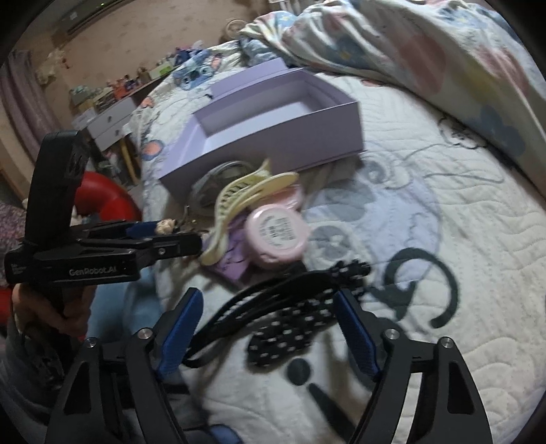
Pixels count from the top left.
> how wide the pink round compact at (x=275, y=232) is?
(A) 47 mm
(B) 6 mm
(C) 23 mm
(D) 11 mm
(A) 47 mm
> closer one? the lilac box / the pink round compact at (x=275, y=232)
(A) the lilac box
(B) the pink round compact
(B) the pink round compact
